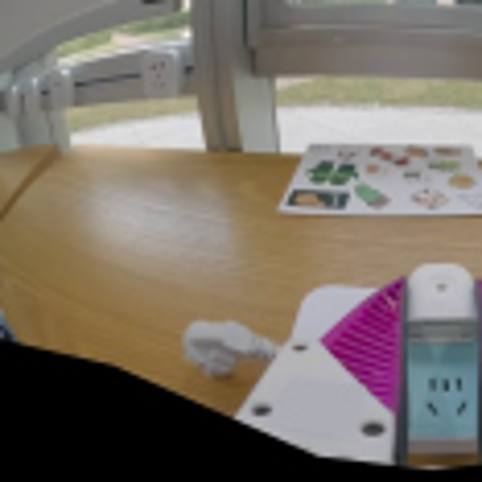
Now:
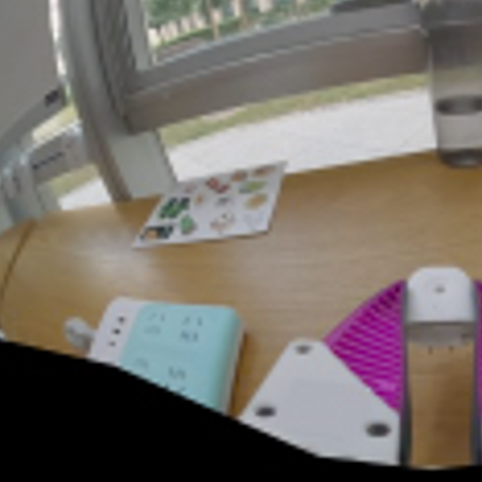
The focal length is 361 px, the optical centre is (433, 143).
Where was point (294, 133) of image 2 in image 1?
[351, 125]
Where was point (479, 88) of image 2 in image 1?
out of view
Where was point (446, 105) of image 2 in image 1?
out of view
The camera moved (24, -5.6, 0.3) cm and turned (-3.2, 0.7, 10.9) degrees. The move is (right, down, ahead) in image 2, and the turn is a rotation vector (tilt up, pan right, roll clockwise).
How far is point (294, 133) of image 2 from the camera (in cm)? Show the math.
Same point in image 1: (351, 125)
Lens distortion: too large to triangulate
Estimated depth ≈ 163.1 cm
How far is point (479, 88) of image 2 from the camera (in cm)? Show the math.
Same point in image 1: out of view, so can't triangulate
Estimated depth ≈ 38.4 cm
